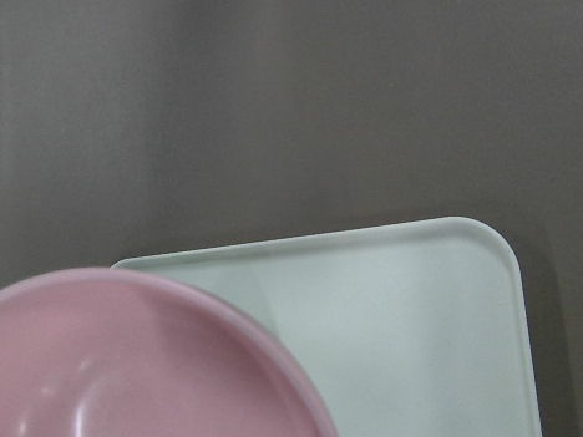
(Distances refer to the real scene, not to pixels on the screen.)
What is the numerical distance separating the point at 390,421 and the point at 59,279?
219 millimetres

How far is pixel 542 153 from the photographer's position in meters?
0.312

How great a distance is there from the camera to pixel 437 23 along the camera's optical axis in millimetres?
345

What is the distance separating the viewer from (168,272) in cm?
42.9

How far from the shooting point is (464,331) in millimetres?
324

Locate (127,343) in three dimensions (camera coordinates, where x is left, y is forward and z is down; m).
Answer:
(0.061, 0.216, 0.046)

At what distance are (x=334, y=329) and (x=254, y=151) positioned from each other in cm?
13.4

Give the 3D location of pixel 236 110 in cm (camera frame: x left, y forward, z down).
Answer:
(4.0, 41.2, -7.8)

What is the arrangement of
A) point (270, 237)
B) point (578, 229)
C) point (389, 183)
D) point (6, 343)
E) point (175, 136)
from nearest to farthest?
1. point (6, 343)
2. point (578, 229)
3. point (389, 183)
4. point (270, 237)
5. point (175, 136)

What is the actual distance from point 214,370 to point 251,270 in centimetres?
18.3

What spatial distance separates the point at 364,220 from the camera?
1.179ft

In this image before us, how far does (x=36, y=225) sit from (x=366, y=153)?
0.309 m

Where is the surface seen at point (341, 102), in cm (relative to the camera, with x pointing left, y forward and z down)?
(-3.3, 37.2, -7.5)

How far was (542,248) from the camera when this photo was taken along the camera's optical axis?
309mm

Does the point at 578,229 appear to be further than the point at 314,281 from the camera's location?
No

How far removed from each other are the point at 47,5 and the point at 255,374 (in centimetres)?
44.6

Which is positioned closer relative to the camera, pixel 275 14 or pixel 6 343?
pixel 6 343

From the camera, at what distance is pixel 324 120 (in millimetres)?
377

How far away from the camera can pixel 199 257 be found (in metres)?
0.411

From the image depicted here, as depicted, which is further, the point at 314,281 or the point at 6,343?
the point at 314,281

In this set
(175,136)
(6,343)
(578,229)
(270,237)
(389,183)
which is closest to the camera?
(6,343)

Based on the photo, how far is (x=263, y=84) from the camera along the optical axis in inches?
15.81

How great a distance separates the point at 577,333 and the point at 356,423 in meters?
0.137
